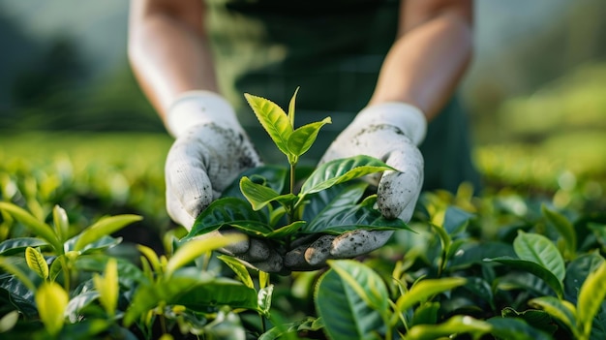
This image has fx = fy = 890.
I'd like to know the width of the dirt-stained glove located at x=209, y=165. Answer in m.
0.096

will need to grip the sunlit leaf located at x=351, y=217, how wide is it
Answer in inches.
1.5

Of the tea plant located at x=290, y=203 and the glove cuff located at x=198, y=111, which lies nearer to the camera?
tea plant

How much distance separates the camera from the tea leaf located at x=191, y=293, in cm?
70.8

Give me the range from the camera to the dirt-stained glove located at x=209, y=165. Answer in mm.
911

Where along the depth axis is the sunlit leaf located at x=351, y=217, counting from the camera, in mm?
800

